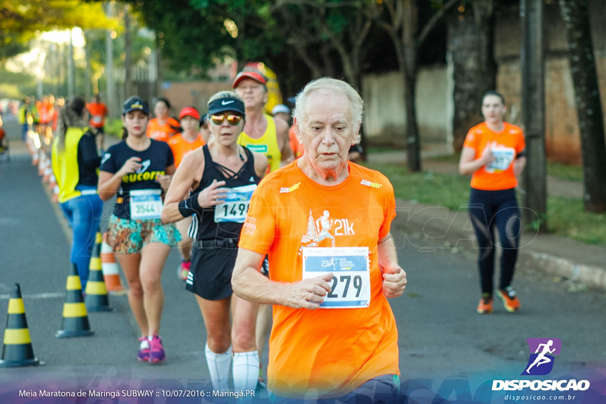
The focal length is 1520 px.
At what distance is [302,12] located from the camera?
3998 cm

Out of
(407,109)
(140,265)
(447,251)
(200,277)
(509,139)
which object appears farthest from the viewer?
(407,109)

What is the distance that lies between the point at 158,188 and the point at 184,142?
6.55 m

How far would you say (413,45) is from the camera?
34.8m

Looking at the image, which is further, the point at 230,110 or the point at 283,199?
the point at 230,110

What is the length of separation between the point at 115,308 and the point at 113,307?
1.5 inches

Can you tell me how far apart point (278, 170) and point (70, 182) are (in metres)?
9.05

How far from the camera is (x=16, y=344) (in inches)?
433

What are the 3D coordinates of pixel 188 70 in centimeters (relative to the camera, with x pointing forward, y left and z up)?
(5492, 414, 477)

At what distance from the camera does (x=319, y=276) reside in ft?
18.2

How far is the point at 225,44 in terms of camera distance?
164ft

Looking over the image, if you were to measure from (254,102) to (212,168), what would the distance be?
7.04 feet

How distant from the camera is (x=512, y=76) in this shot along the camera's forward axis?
40152 millimetres

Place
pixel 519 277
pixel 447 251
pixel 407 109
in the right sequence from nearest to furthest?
pixel 519 277 → pixel 447 251 → pixel 407 109

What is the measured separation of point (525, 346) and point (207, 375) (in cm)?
263

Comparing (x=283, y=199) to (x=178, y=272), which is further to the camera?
(x=178, y=272)

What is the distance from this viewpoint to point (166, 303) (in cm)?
1480

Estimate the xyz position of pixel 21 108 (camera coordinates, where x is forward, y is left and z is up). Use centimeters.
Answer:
(7075, 1312, 435)

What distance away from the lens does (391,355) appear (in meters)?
5.98

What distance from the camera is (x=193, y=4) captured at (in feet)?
131

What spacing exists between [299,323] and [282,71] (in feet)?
160

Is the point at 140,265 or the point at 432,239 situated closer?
the point at 140,265

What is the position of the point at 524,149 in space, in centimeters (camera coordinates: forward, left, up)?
(1424, -207, 49)
